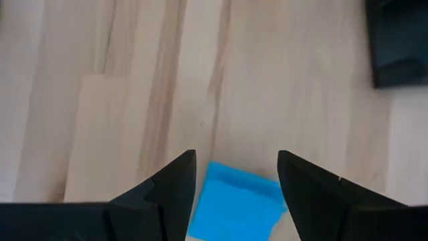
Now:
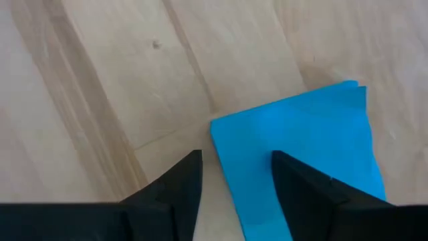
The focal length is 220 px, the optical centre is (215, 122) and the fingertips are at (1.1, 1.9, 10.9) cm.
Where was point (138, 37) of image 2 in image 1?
[196, 117]
